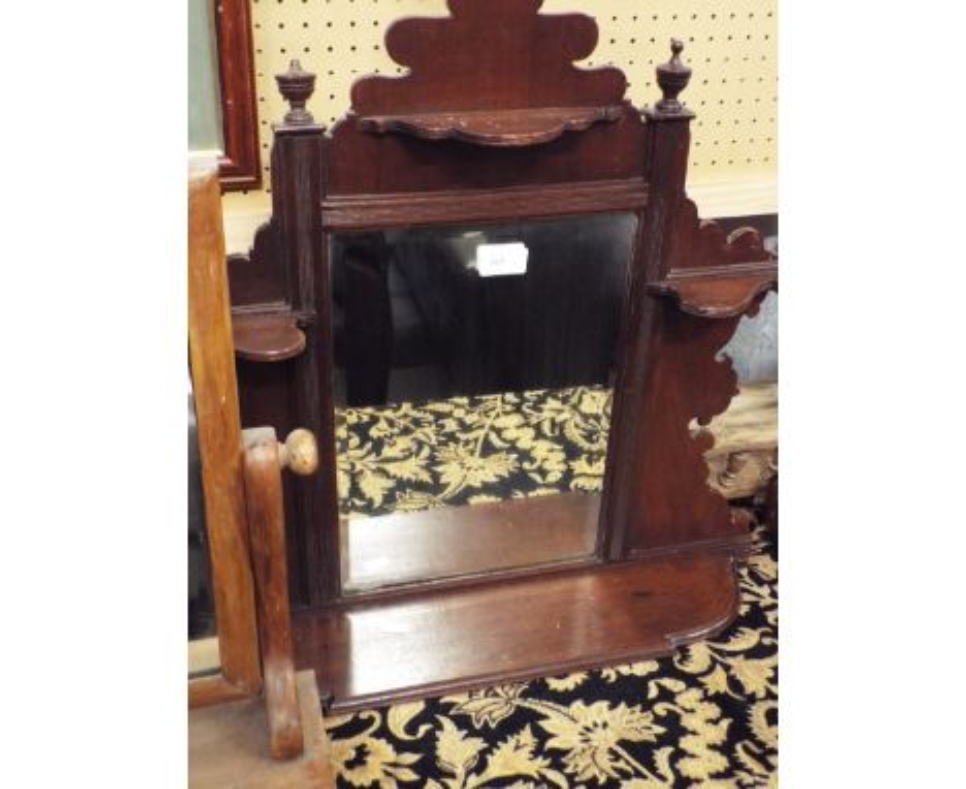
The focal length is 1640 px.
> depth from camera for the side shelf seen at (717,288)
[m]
1.927 m
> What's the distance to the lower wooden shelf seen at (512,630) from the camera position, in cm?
204.0 cm
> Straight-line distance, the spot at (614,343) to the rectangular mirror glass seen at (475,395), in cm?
17.8 cm
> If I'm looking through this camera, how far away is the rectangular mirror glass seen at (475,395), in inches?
77.7 in
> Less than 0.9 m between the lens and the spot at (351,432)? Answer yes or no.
No
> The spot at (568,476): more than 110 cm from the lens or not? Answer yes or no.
Yes
